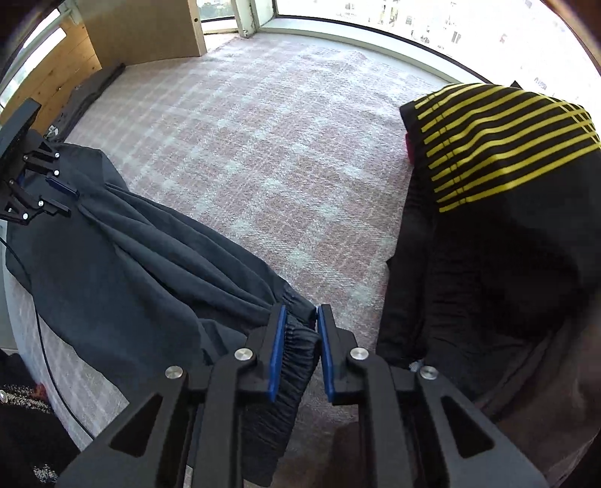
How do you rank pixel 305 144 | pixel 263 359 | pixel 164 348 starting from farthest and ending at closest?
1. pixel 305 144
2. pixel 164 348
3. pixel 263 359

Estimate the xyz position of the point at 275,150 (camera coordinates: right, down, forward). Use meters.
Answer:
(-0.019, -0.078, 0.167)

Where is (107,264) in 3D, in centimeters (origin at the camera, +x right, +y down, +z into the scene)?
(-15.3, 1.1, 13.7)

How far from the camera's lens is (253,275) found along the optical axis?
0.13m

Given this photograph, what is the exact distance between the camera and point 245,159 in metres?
0.17

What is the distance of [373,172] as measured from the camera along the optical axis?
157 millimetres

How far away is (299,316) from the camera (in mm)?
124

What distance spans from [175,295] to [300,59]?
0.924 ft

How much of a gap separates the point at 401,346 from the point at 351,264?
5.9 cm

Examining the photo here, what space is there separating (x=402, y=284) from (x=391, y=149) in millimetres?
107

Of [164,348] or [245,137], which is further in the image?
[245,137]

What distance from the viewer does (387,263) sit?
13.5 cm

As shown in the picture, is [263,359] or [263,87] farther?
[263,87]

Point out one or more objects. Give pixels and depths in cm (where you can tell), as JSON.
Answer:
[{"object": "trousers", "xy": [131, 262], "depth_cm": 13.5}, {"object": "gathered elastic waistband", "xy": [296, 349]}, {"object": "wooden panel", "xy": [142, 29]}]

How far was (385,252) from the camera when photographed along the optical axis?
140 mm

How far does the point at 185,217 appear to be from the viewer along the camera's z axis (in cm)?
14.4

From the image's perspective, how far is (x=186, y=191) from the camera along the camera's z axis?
16.3 cm

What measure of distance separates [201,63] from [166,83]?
57 mm
